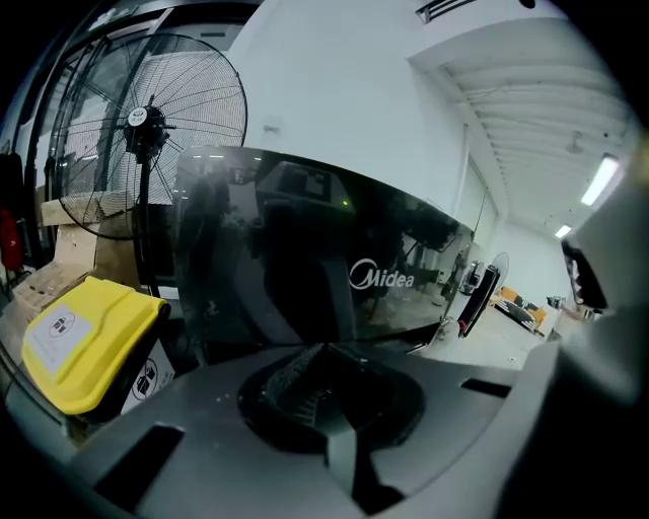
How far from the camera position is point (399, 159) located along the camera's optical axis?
0.99m

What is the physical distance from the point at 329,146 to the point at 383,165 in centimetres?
43.8

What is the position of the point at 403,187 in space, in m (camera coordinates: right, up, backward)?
(0.633, 0.602, -1.101)

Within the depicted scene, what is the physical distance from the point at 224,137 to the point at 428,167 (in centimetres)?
155.8

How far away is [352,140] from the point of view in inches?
32.31

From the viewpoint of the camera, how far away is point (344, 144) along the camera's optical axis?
0.81 meters

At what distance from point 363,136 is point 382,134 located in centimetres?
17.7

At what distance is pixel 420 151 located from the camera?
1.03m

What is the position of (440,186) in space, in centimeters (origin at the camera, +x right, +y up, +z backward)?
(119.7, 77.8, -127.7)

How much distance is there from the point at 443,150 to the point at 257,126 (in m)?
1.70

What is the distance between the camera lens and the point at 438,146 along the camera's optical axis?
3.553ft

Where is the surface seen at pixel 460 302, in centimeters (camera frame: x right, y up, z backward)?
(38.2, -11.9, -34.1)

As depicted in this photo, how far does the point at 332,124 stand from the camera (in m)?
0.74

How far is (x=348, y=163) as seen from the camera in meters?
0.88

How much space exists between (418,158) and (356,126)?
0.65 meters

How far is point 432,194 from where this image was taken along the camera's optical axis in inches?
49.88

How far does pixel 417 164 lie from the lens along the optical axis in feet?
3.50
